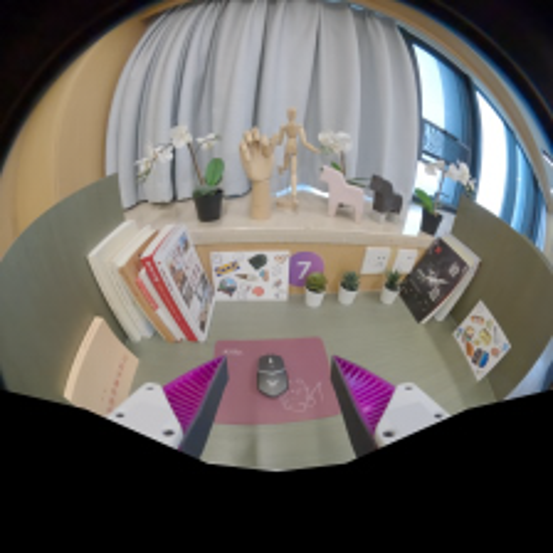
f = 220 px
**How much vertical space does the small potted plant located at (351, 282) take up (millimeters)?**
roughly 95 mm

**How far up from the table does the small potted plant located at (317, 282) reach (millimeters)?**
roughly 93 mm

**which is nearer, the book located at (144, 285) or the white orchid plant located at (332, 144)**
the book

